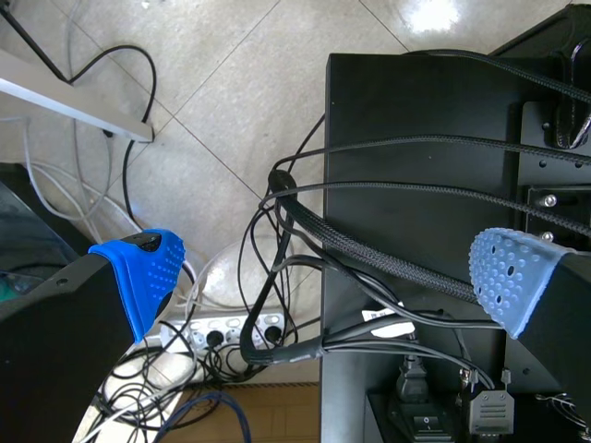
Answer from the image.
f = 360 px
Between the power strip seen at x=217, y=330 and the point at x=444, y=265, the distance is 0.606 m.
Comparing how far the point at x=382, y=299 and the point at x=178, y=285 are from the camera, the nearer is the point at x=382, y=299.
The distance from the camera to the power strip seen at x=217, y=330 is 0.807 m.
